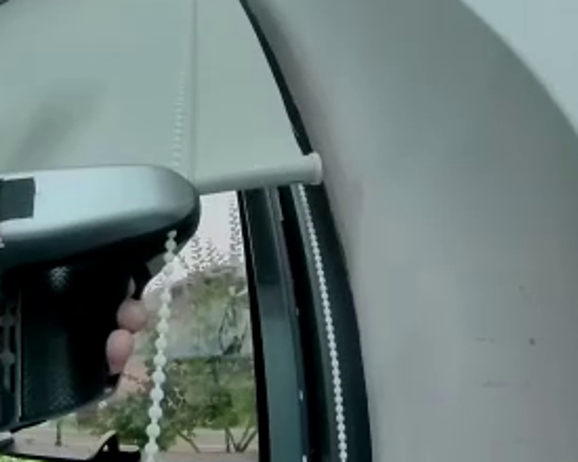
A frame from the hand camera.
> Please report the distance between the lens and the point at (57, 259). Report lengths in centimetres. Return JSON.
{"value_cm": 10.2}
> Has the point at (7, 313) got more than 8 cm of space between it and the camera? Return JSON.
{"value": true}
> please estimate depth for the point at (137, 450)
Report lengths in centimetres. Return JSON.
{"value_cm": 49.1}
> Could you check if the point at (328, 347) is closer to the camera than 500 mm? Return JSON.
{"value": true}
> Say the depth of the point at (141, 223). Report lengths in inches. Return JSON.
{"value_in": 4.4}
